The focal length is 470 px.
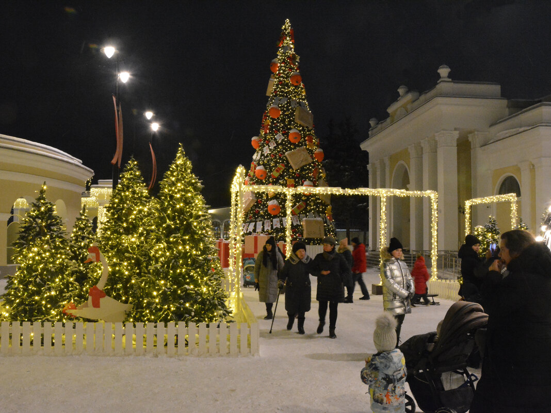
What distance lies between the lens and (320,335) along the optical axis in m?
8.68

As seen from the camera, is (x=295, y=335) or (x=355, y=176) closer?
(x=295, y=335)

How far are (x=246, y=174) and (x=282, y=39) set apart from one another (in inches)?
351

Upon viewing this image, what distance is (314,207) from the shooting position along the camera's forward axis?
26.2 meters

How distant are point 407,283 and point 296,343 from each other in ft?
7.20

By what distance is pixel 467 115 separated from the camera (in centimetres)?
2591

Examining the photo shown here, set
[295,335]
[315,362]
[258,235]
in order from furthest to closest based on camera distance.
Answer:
[258,235], [295,335], [315,362]

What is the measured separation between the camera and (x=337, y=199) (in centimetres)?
4534

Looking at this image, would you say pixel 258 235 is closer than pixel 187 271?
No

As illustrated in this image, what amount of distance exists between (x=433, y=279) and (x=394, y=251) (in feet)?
30.9

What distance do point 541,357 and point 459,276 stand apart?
16188mm

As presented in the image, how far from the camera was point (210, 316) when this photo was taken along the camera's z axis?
750cm

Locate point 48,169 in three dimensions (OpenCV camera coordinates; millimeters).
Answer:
(-9491, -1554, 19595)

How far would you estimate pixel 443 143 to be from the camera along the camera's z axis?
84.3 ft

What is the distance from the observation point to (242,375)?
608 cm

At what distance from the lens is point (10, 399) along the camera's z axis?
5.04 metres

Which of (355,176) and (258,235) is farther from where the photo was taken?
(355,176)

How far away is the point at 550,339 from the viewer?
3255mm

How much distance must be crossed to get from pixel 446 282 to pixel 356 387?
10371mm

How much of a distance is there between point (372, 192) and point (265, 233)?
10539 mm

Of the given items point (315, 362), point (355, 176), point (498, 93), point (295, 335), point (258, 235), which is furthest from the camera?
point (355, 176)

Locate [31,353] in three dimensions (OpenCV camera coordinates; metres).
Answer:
(-3.60, 2.18, 6.92)

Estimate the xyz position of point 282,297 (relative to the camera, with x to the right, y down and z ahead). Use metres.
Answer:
(0.21, 2.76, 14.26)
